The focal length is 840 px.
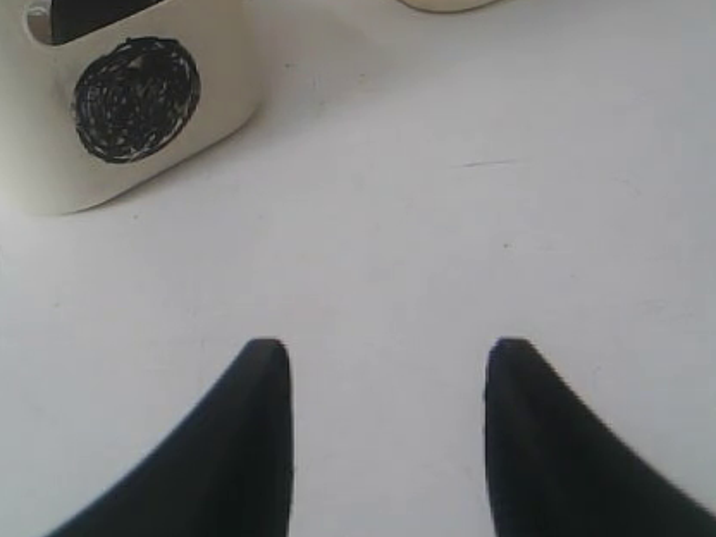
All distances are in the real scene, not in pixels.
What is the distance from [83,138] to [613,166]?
252 millimetres

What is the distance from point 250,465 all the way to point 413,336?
0.224 meters

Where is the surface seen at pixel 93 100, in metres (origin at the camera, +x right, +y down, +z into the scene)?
(-0.124, -0.079, 0.396)

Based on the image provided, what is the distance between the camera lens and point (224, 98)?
44.5 centimetres

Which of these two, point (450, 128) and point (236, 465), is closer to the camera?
point (236, 465)

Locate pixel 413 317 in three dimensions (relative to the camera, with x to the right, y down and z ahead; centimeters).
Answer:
(2.3, 2.0, 34.4)

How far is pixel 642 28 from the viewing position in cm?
47.9

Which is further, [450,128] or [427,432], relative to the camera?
[450,128]

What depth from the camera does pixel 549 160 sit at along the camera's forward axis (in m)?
0.403

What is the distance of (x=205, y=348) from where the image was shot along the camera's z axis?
1.153 ft

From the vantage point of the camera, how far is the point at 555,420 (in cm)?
10.3

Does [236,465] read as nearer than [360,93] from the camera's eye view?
Yes

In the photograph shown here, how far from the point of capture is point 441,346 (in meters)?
0.330

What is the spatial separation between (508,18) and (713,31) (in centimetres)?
12.0

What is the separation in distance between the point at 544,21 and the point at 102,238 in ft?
0.945

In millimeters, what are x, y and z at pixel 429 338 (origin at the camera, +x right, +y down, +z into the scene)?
(28, 27, 334)

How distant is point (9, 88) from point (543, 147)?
249 millimetres

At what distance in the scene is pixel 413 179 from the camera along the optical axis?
16.27 inches

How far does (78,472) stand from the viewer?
0.317 m

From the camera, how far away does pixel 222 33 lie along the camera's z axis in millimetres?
421

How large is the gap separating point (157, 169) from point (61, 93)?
7.1 cm

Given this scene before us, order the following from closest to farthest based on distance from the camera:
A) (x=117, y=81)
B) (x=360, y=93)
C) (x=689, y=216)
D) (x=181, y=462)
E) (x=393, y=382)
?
(x=181, y=462) → (x=393, y=382) → (x=689, y=216) → (x=117, y=81) → (x=360, y=93)

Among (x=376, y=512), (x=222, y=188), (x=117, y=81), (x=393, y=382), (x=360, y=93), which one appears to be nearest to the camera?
(x=376, y=512)
